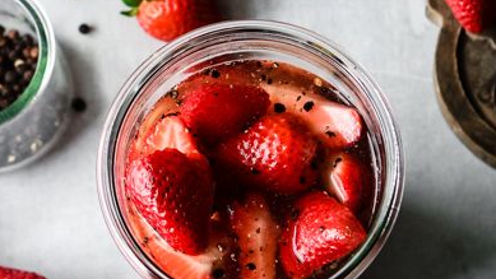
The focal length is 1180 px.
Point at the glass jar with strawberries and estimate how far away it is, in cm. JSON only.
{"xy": [251, 180], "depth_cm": 36.1}
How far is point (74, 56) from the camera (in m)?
0.48
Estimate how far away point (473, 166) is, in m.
0.46
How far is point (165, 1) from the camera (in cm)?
45.5
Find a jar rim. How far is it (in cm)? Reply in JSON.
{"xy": [273, 36], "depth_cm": 38.0}
